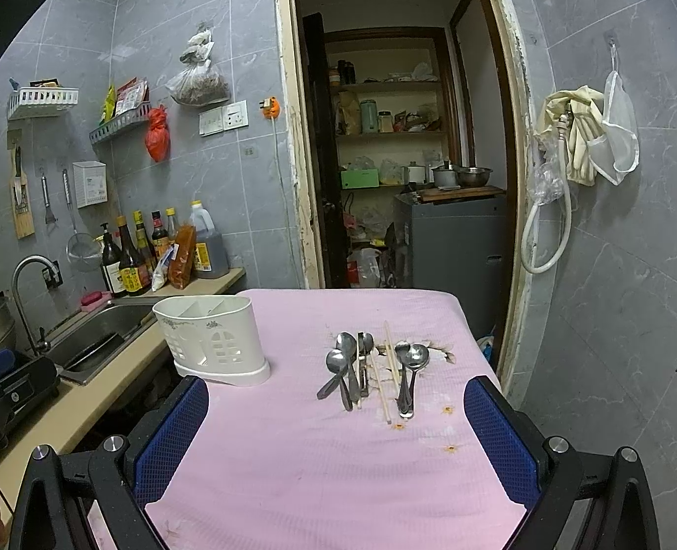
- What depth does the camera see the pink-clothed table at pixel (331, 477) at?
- The depth at the pink-clothed table at pixel (331, 477) is 26.4 cm.
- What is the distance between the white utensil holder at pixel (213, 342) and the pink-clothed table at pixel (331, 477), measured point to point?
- In the real scene, the white utensil holder at pixel (213, 342) and the pink-clothed table at pixel (331, 477) are separated by 25.2 cm, point to point.
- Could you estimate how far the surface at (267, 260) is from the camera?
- From where the picture was taken, the surface at (267, 260) is about 96.8 cm away.
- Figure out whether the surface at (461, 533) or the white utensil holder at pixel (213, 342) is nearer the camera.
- Between the white utensil holder at pixel (213, 342) and the surface at (461, 533), the one that comes first in depth is the surface at (461, 533).
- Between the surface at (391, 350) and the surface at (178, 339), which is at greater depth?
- Depth comparison of the surface at (391, 350) and the surface at (178, 339): the farther is the surface at (391, 350).
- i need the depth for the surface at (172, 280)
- In this image, the depth of the surface at (172, 280) is roughly 85.9 cm.
